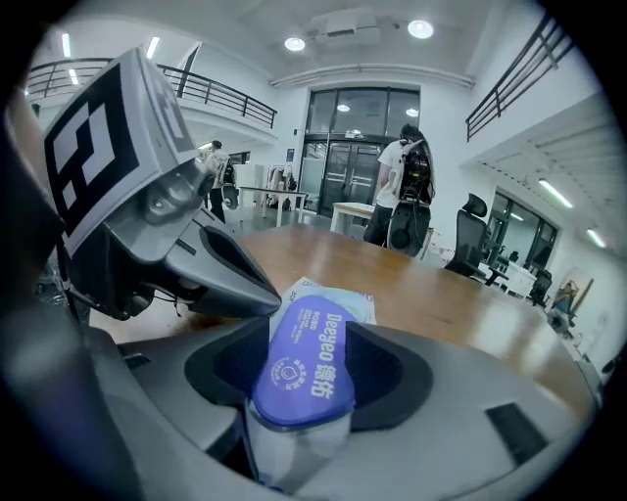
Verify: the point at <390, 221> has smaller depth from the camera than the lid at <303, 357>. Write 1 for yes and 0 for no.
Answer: 0
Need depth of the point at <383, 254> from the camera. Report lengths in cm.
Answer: It's about 38.4 cm away.
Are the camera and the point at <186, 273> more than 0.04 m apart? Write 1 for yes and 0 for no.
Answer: 1
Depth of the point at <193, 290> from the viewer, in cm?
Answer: About 7.7 cm.
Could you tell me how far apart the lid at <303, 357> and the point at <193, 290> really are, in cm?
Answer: That's roughly 8.3 cm.
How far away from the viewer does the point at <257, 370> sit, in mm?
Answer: I'd estimate 73 mm.
